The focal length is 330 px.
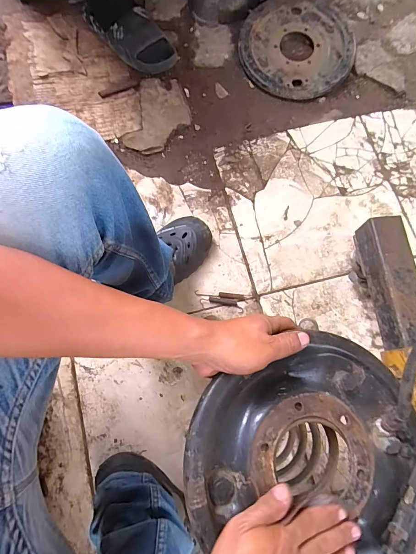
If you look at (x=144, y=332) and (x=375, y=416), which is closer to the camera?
(x=144, y=332)

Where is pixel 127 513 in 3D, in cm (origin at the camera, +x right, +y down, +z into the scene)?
(-11.8, 34.7, 46.1)

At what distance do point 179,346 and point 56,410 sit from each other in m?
0.461

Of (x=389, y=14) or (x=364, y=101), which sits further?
(x=389, y=14)

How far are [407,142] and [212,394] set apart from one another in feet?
2.752

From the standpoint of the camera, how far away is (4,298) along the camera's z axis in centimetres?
22.9

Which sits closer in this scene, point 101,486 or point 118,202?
point 118,202

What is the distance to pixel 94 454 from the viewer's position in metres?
0.602

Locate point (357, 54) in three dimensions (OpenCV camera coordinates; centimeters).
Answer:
(38.2, -57.0, 86.4)

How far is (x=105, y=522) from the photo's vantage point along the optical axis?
18.09 inches

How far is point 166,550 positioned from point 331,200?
0.736 m

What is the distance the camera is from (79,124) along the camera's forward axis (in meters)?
0.282

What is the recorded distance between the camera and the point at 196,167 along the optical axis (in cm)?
81.2

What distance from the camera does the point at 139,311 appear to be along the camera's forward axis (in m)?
0.286

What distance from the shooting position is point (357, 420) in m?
0.362

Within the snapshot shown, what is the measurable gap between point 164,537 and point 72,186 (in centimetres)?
44.0

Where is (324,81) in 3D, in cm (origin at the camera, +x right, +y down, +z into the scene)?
(29.5, -49.6, 85.4)

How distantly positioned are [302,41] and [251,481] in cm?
103.1

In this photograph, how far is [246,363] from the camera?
31.1 cm

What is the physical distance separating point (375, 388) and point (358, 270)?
322 mm

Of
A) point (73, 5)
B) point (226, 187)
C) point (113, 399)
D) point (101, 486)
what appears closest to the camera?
point (101, 486)

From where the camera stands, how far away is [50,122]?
259mm

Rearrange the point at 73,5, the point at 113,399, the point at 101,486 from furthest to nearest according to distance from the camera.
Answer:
the point at 73,5
the point at 113,399
the point at 101,486
